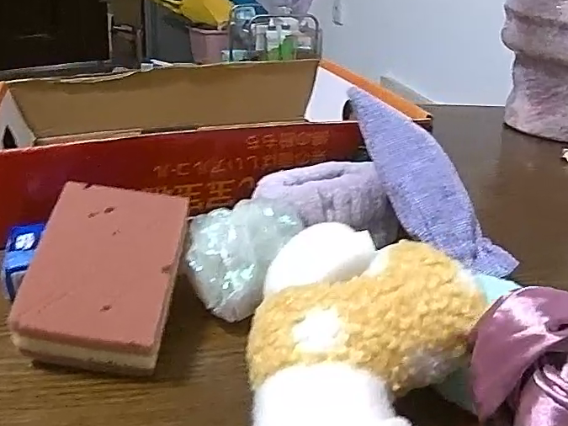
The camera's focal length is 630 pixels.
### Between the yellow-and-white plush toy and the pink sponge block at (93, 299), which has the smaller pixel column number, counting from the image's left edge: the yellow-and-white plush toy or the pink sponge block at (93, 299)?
the pink sponge block

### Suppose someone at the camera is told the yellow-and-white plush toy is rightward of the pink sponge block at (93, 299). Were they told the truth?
yes

